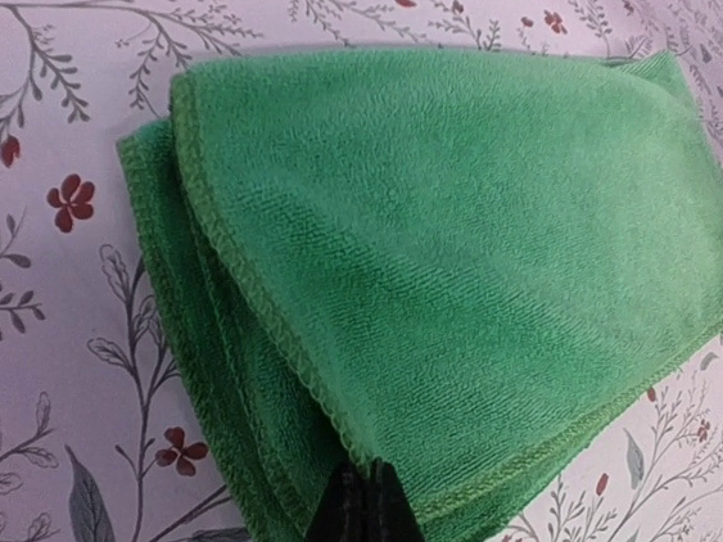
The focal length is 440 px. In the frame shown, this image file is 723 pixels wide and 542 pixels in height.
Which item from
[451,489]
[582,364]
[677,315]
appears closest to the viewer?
[451,489]

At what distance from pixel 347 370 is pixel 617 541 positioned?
0.519ft

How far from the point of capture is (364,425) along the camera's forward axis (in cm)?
10.3

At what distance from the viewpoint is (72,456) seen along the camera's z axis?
9.8 centimetres

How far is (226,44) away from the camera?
134mm

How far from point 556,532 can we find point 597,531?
2.6 cm

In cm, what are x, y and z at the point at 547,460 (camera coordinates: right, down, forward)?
(6.0, 6.1, 12.4)

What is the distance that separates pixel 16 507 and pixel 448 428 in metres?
0.130

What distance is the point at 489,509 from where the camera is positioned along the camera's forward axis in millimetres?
117

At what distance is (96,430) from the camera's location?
102 millimetres

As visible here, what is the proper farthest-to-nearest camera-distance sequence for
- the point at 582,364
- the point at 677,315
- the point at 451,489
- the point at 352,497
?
the point at 677,315
the point at 582,364
the point at 451,489
the point at 352,497

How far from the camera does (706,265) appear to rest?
0.169 meters

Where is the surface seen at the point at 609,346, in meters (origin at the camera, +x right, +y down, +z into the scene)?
(0.087, 0.027, 0.136)

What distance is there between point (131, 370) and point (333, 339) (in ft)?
0.189

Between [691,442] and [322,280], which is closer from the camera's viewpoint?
[322,280]

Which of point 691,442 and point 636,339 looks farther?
point 691,442

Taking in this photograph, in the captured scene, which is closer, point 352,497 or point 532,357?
point 352,497

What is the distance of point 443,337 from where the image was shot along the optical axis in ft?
0.383

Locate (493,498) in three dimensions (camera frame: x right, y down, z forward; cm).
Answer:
(4.0, 6.9, 11.6)

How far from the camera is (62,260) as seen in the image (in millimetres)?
107

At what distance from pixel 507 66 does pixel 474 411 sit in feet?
0.375

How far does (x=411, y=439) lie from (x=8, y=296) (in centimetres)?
12.1

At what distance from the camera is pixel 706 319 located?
0.160 m
